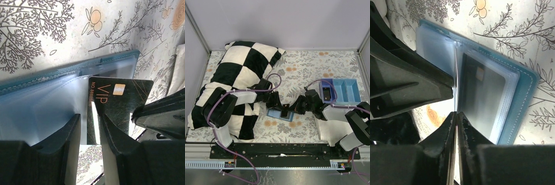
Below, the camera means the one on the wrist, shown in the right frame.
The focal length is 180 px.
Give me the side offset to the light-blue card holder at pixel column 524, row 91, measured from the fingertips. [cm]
right by 5.0 cm
